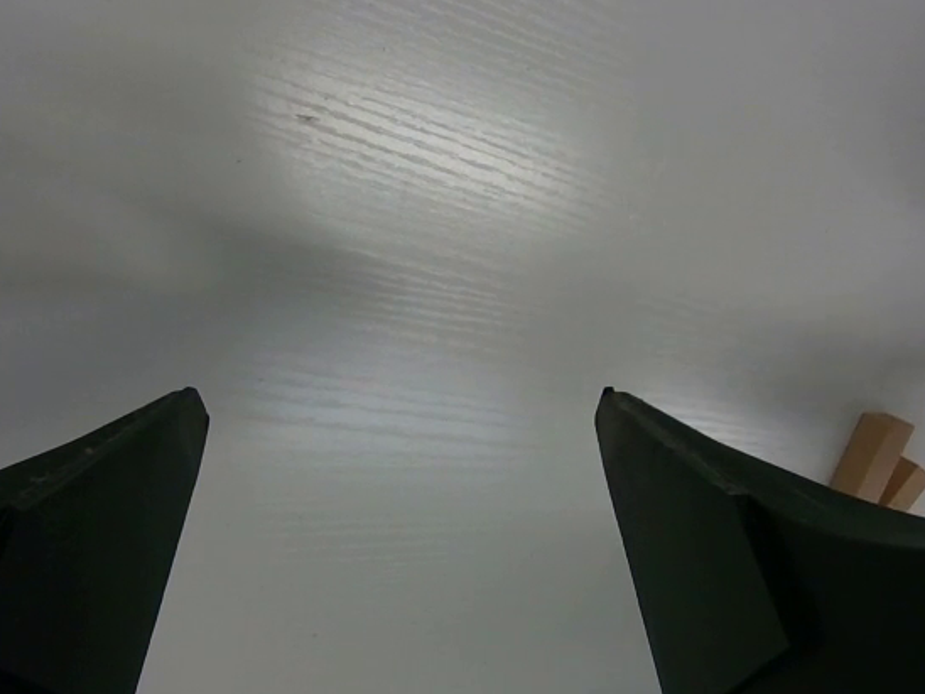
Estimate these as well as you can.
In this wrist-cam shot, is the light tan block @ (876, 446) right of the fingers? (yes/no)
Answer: yes
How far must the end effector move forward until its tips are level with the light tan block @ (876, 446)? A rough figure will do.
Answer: About 8 cm along the axis.
